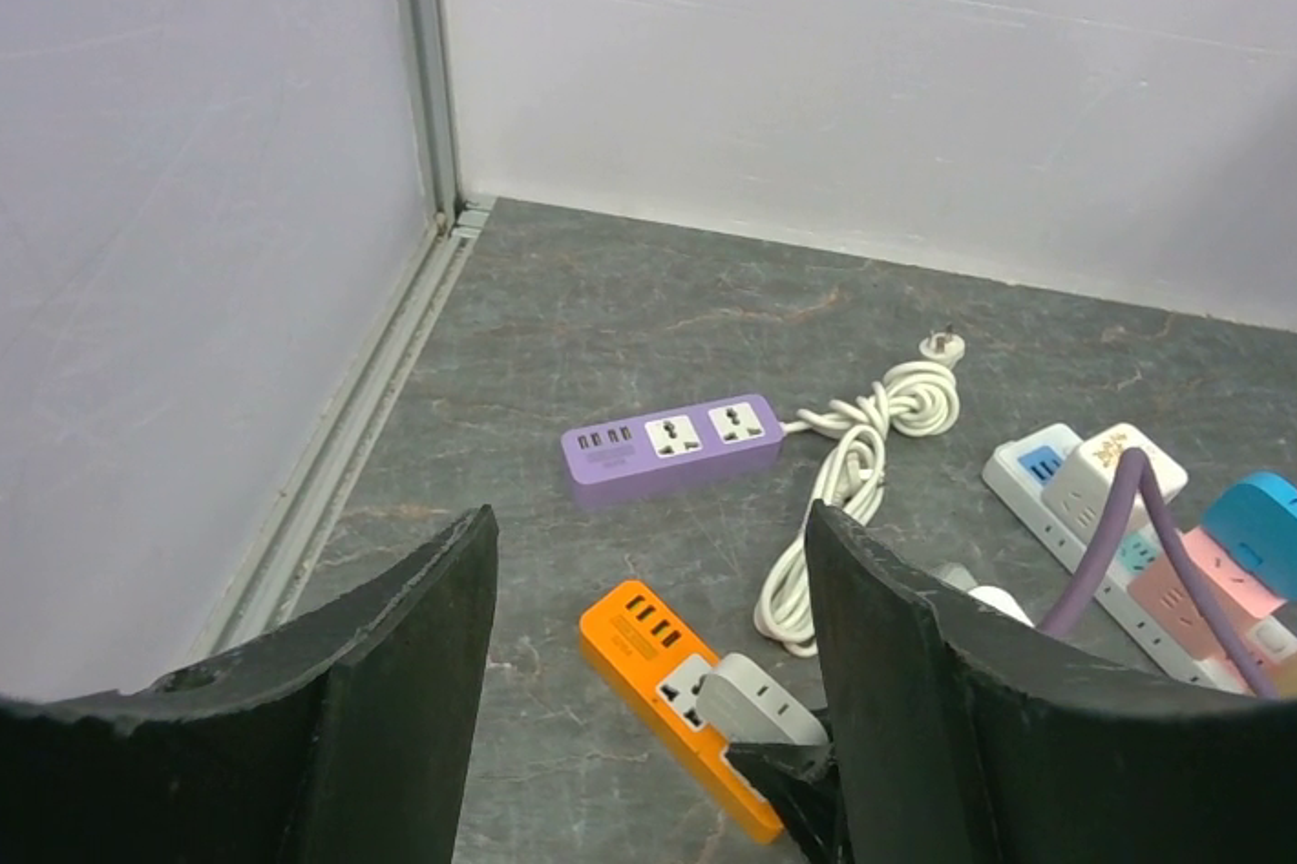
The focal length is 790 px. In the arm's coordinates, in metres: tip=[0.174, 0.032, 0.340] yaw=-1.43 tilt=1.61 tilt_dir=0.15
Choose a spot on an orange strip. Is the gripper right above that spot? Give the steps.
Orange strip: at (656, 649)
Where the gripper would land: below the image
Gap right in the image ~ 0.025 m
Gap up in the image ~ 0.125 m
Image right, in the arm's axes = (cos(yaw), sin(yaw)) = (cos(-1.43), sin(-1.43)) = (0.140, -0.990)
Image up, in the arm's axes = (-sin(yaw), cos(yaw)) = (0.990, 0.140)
Move = gap right * image right + gap up * image up = 0.025 * (0.140, -0.990) + 0.125 * (0.990, 0.140) = (0.127, -0.007) m
New position = tip + move = (0.174, 0.032) + (0.127, -0.007) = (0.301, 0.025) m
Length of the move = sqrt(0.127**2 + (-0.007)**2) = 0.127 m
Lined up (within 0.02 m)? 0.127 >= 0.02, so no
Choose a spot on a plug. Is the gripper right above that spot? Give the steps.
Plug: at (759, 698)
Where the gripper would land: below the image
Gap right in the image ~ 0.067 m
Gap up in the image ~ 0.067 m
Image right, in the arm's axes = (cos(yaw), sin(yaw)) = (cos(-1.43), sin(-1.43)) = (0.140, -0.990)
Image up, in the arm's axes = (-sin(yaw), cos(yaw)) = (0.990, 0.140)
Move = gap right * image right + gap up * image up = 0.067 * (0.140, -0.990) + 0.067 * (0.990, 0.140) = (0.076, -0.057) m
New position = tip + move = (0.174, 0.032) + (0.076, -0.057) = (0.250, -0.025) m
Length of the move = sqrt(0.076**2 + (-0.057)**2) = 0.095 m
Lined up (within 0.02 m)? 0.095 >= 0.02, so no
